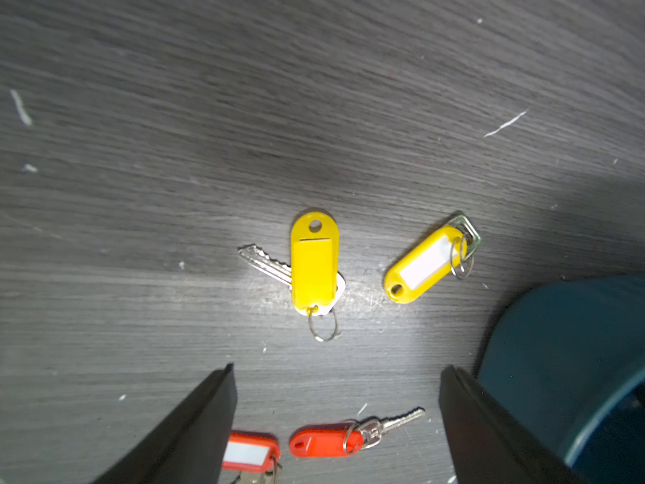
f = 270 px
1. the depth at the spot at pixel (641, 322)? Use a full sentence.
The spot at pixel (641, 322) appears at a camera distance of 116 mm.
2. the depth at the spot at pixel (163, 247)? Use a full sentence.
The spot at pixel (163, 247) appears at a camera distance of 112 mm.
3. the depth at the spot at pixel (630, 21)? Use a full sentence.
The spot at pixel (630, 21) appears at a camera distance of 119 mm.
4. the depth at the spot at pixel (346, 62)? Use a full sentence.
The spot at pixel (346, 62) appears at a camera distance of 101 mm.
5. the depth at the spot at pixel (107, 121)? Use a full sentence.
The spot at pixel (107, 121) appears at a camera distance of 93 mm.
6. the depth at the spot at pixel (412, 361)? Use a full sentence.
The spot at pixel (412, 361) appears at a camera distance of 169 mm.
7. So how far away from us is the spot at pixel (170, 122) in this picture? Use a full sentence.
The spot at pixel (170, 122) sits 97 mm from the camera.
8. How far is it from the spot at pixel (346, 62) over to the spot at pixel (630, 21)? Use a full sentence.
The straight-line distance between the spot at pixel (346, 62) and the spot at pixel (630, 21) is 141 mm.
